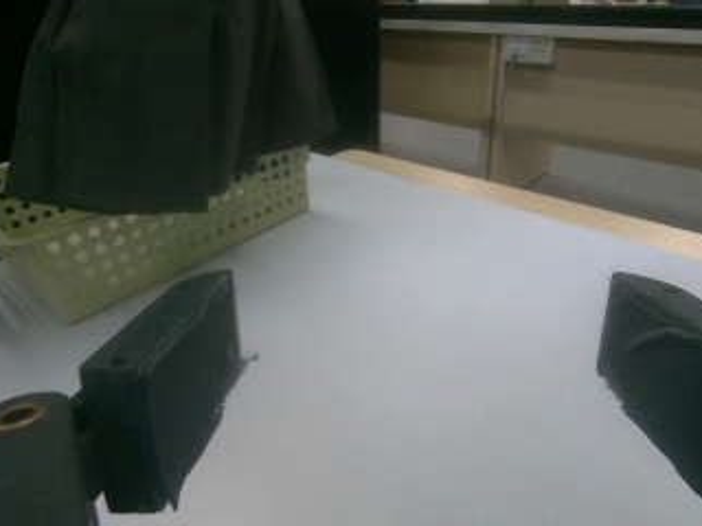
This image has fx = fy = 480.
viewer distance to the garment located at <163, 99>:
13.9 inches
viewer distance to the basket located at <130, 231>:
15.7 inches
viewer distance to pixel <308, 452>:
10.7 inches
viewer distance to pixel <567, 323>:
13.7 inches
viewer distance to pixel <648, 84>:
52.3 inches
